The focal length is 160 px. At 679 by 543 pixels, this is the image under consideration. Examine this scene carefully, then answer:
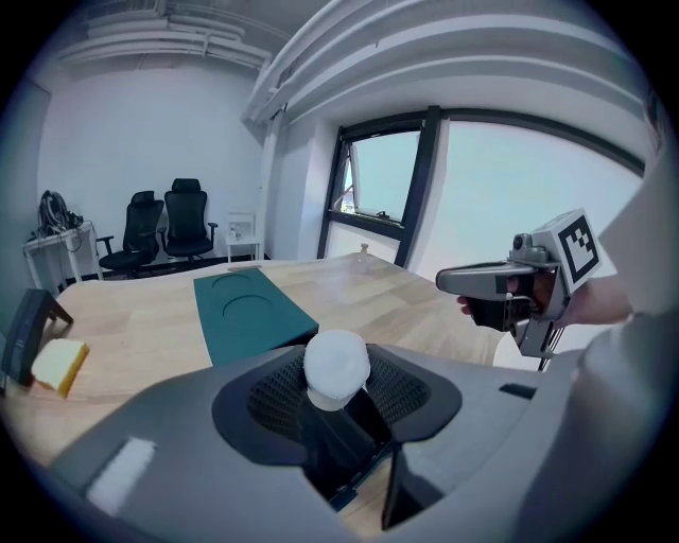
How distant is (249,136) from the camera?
5.313ft

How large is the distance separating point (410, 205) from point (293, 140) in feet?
5.118

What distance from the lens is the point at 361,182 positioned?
1.563 metres

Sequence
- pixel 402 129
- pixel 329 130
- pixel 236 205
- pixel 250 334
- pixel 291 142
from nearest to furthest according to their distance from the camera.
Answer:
1. pixel 250 334
2. pixel 402 129
3. pixel 329 130
4. pixel 291 142
5. pixel 236 205

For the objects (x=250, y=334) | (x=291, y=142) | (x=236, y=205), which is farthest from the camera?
(x=236, y=205)

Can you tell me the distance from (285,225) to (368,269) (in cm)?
141.5

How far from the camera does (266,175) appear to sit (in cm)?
162.6

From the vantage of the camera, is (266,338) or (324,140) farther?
(324,140)

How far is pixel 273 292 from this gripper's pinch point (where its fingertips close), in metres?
0.227

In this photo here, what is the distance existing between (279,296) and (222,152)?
2.372 meters

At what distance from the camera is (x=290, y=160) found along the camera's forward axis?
1594mm

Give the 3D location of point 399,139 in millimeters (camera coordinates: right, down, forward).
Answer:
(494, -1051, 1043)

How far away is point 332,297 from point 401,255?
77.5 centimetres

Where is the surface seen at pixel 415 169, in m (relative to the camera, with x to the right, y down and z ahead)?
(0.517, -0.672, 0.915)

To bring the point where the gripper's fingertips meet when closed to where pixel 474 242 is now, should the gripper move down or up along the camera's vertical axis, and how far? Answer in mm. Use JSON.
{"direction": "up", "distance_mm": 214}

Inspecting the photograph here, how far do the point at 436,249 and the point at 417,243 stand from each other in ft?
0.458

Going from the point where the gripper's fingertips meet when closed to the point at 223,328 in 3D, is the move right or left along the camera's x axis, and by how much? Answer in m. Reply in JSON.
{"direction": "left", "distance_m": 0.166}

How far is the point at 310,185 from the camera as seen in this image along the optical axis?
139.2 centimetres

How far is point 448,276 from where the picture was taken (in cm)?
17.5

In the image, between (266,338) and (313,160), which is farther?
(313,160)

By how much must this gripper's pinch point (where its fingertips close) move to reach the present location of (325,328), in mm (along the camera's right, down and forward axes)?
(-36, 72, 215)

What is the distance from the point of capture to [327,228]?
66.16 inches

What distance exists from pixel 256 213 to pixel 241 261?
2.461 feet

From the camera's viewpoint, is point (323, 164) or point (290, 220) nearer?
point (323, 164)

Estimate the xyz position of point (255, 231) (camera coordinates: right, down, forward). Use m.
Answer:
(-1.159, -0.520, 2.060)

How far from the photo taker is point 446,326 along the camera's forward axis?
0.388 meters

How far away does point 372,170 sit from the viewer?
137.9 cm
